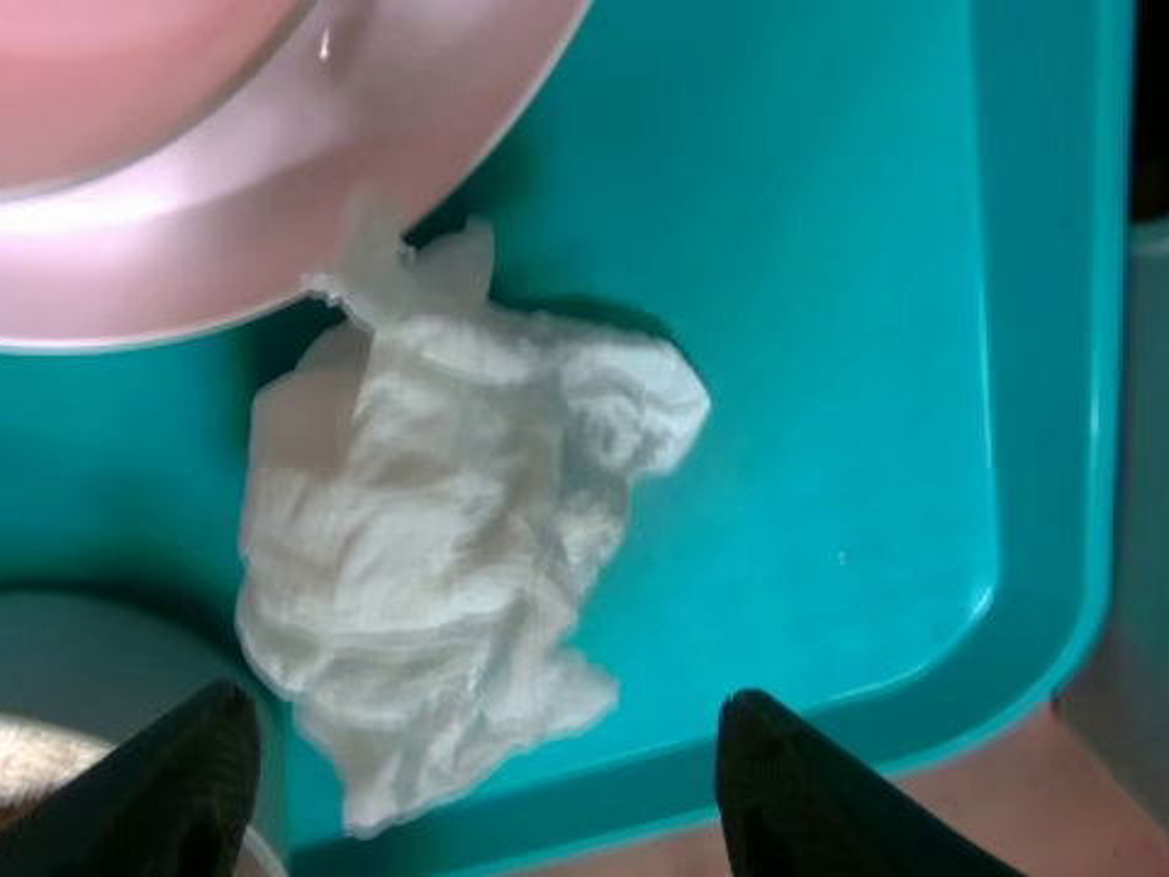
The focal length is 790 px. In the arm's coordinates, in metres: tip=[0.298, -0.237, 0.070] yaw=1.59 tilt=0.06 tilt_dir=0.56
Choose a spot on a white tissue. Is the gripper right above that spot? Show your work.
White tissue: at (466, 425)
Where the gripper would land: (480, 596)
Error right in the image: about -0.002 m
Error up in the image: about 0.025 m
Image right, in the arm's axes = (cos(yaw), sin(yaw)) = (cos(1.59), sin(1.59)) = (-0.019, 1.000)
Image up, in the arm's axes = (-sin(yaw), cos(yaw)) = (-1.000, -0.019)
Move = error right * image right + error up * image up = -0.002 * (-0.019, 1.000) + 0.025 * (-1.000, -0.019) = (-0.025, -0.002) m
Goal = tip + move = (0.298, -0.237) + (-0.025, -0.002) = (0.273, -0.239) m
Length of the move = sqrt((-0.025)^2 + (-0.002)^2) = 0.025 m
Lined up (within 0.02 m)? 0.025 >= 0.02, so no
